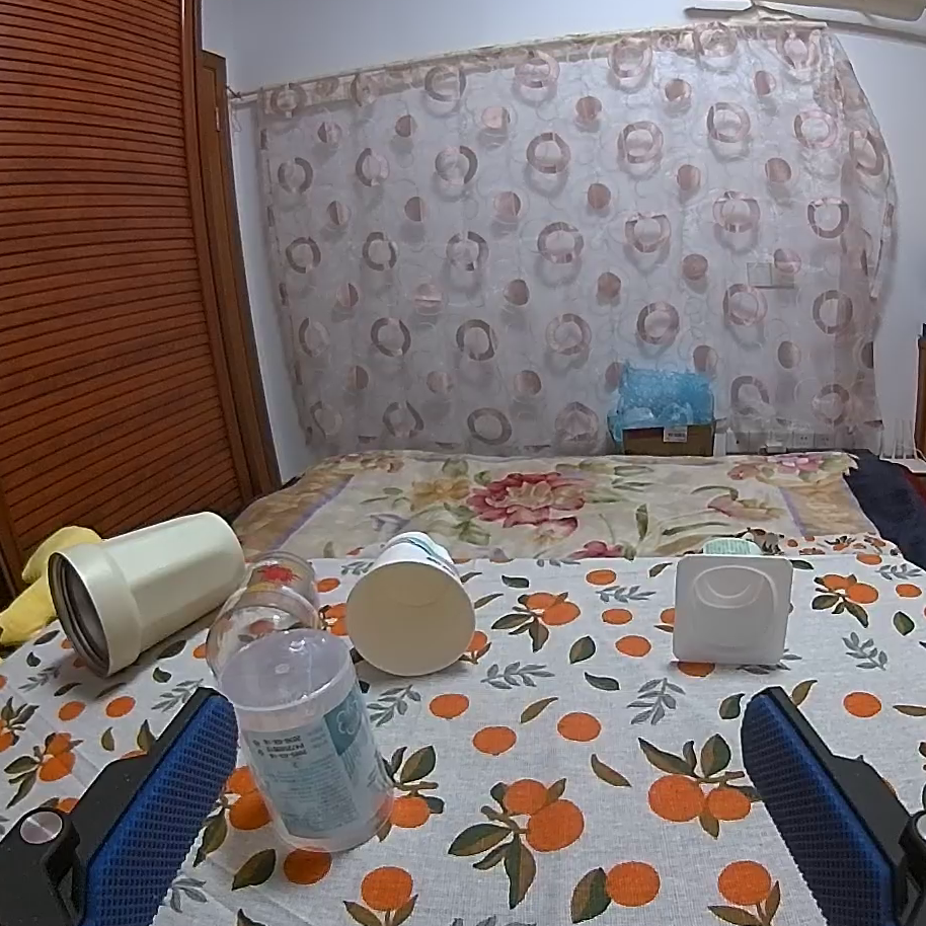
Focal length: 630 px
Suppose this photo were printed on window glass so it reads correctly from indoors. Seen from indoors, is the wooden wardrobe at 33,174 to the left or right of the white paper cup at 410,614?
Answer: Left.
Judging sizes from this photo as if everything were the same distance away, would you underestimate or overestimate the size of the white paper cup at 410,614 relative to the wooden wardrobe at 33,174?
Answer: Overestimate.
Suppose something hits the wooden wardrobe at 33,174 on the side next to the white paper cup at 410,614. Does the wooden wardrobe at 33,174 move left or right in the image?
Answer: Left.
